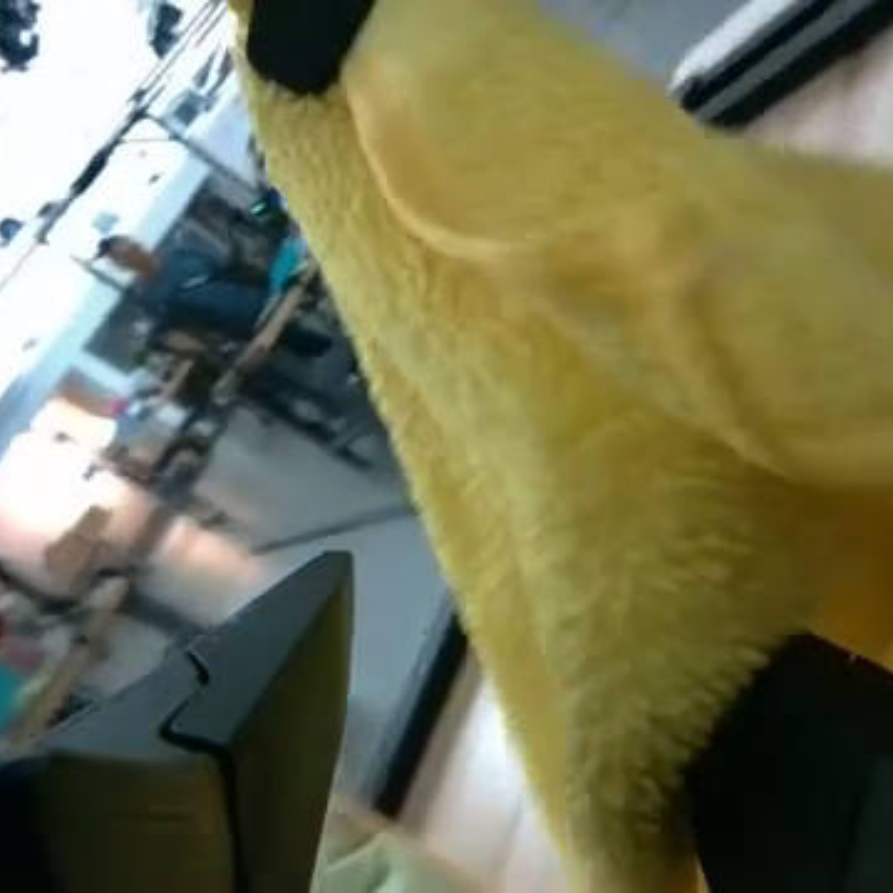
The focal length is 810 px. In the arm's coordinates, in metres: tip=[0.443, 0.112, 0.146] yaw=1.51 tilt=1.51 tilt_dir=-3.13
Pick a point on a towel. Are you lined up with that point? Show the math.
Towel: pixel (626, 447)
Spot straight below the gripper: right of the image
Offset right in the image ~ 0.029 m (measured parallel to the ground, though from here the point appears left of the landing spot)
Offset up in the image ~ -0.017 m
Image right, in the arm's axes = (cos(yaw), sin(yaw)) = (cos(1.51), sin(1.51)) = (0.061, 0.998)
Image up, in the arm's axes = (-sin(yaw), cos(yaw)) = (-0.998, 0.061)
Move = offset right * image right + offset up * image up = 0.029 * (0.061, 0.998) + (-0.017) * (-0.998, 0.061) = (0.019, 0.028) m
Goal = tip + move = (0.443, 0.112) + (0.019, 0.028) = (0.462, 0.140) m
Length of the move = sqrt(0.019**2 + 0.028**2) = 0.034 m
Lined up (within 0.02 m)? 0.034 >= 0.02, so no
